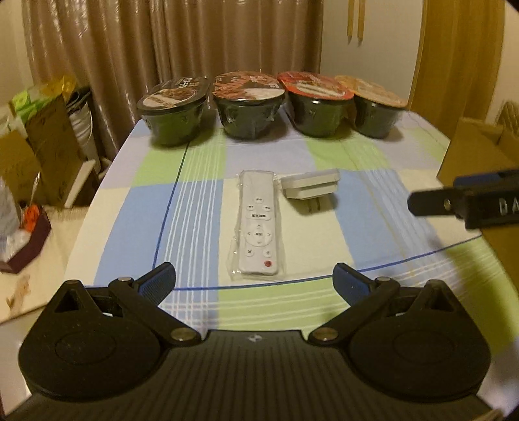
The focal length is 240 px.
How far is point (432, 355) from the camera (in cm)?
4.1
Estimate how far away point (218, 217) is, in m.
0.294
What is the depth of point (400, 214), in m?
0.294
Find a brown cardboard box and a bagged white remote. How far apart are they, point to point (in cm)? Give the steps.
Brown cardboard box: pixel (54, 154), depth ≈ 73.5 cm
Bagged white remote: pixel (258, 246), depth ≈ 24.9 cm
Difference in the image plane ≈ 87.6 cm
Depth difference = 73.5 − 24.9 = 48.6 cm
Total distance = √(difference in the image plane² + depth difference²) = √(87.6² + 48.6²) = 100.2 cm
